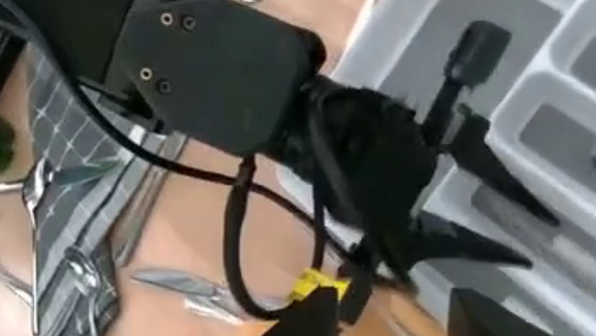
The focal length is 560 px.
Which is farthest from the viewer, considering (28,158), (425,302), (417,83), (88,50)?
(28,158)

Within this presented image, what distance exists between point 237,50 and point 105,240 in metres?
0.422

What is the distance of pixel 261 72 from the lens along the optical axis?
0.238 metres

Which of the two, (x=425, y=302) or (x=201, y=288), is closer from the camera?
(x=425, y=302)

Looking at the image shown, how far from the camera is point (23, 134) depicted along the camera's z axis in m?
0.702

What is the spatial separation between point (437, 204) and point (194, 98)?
8.50 inches

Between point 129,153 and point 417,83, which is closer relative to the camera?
point 417,83

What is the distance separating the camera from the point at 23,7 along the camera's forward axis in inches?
11.89

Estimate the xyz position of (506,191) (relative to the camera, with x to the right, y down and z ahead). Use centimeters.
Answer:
(11.8, 1.3, 30.6)

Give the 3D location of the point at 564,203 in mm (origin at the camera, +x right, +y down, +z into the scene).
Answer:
(190, 24, 381)

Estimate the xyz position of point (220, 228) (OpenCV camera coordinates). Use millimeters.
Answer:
(-74, 59, 542)

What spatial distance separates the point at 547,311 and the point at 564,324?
0.048 feet

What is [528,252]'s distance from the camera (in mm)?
392

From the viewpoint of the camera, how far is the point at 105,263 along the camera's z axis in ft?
1.954

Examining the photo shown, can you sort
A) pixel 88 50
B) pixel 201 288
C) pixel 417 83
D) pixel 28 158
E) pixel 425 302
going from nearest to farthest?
pixel 88 50
pixel 425 302
pixel 417 83
pixel 201 288
pixel 28 158

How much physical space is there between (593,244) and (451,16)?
208 mm

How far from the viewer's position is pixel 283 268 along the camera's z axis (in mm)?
502

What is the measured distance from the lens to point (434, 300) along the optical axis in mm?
389

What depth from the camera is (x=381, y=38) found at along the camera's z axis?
45.0 centimetres

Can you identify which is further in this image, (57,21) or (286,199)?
(286,199)

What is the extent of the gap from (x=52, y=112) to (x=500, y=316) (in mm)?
669

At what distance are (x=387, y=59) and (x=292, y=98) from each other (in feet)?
0.798

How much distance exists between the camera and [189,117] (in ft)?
0.799
